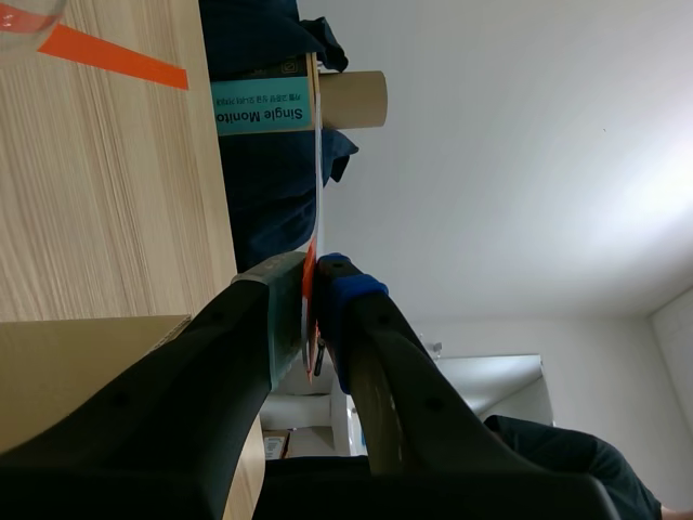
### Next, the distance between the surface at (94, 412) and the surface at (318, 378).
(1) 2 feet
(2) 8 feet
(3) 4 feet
(2)

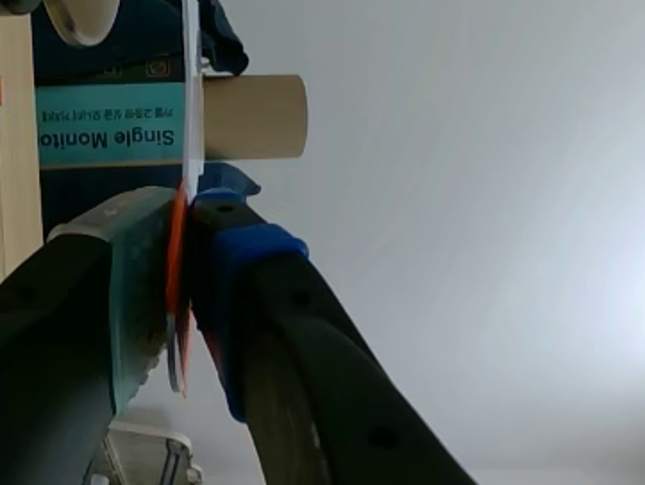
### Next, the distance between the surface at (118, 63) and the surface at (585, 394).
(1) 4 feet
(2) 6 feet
(2)

